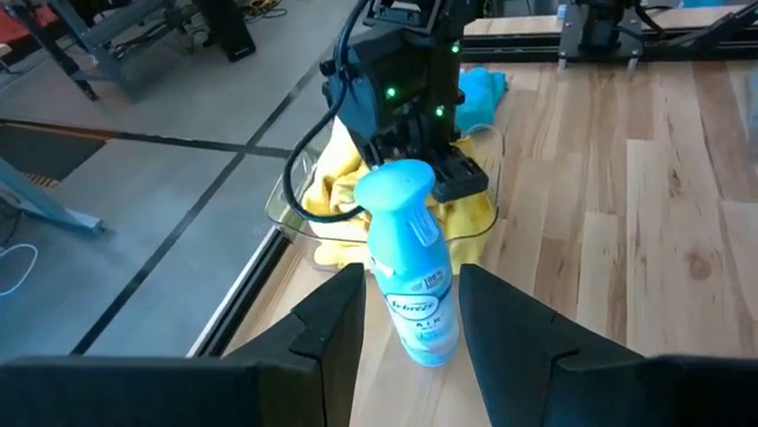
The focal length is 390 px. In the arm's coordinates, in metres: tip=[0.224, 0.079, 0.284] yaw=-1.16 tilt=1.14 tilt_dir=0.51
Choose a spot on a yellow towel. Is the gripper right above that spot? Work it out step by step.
Yellow towel: pixel (464, 215)
Where the gripper would land: below the image
Error right in the image ≈ 0.030 m
Error up in the image ≈ 0.215 m
Image right, in the arm's axes = (cos(yaw), sin(yaw)) = (cos(-1.16), sin(-1.16)) = (0.399, -0.917)
Image up, in the arm's axes = (-sin(yaw), cos(yaw)) = (0.917, 0.399)
Move = error right · image right + error up · image up = 0.030 · (0.399, -0.917) + 0.215 · (0.917, 0.399) = (0.209, 0.058) m
Goal = tip + move = (0.224, 0.079) + (0.209, 0.058) = (0.433, 0.137) m
Length of the move = √(0.209² + 0.058²) = 0.217 m
Lined up (within 0.02 m)? 0.217 ≥ 0.02, so no
